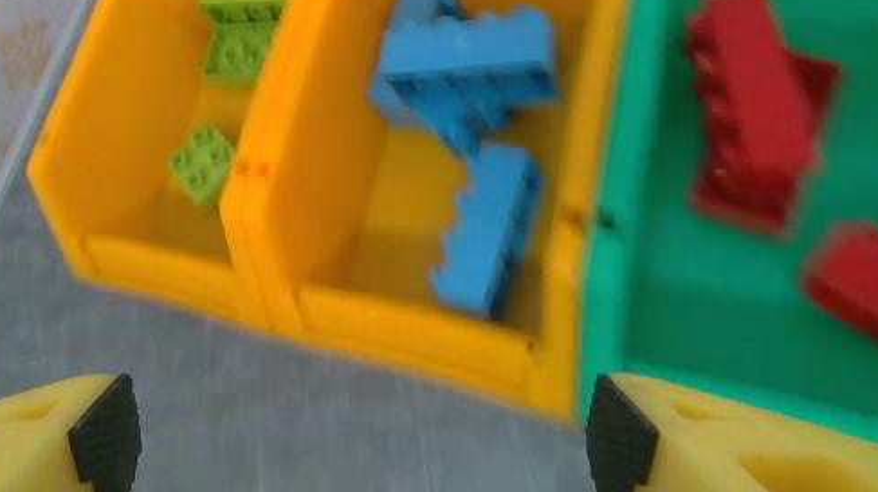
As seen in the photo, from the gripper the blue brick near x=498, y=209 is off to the right.
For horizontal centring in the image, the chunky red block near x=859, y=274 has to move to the left.
